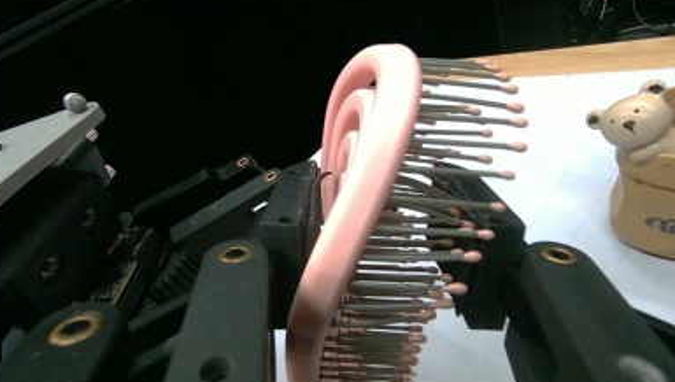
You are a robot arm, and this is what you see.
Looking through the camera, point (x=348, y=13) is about 133.8 centimetres away.
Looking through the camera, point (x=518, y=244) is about 7.7 centimetres away.
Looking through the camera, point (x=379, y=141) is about 7.1 centimetres away.
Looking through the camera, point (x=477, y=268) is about 7.9 centimetres away.
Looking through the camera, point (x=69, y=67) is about 89.5 centimetres away.
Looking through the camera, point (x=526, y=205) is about 29.3 centimetres away.
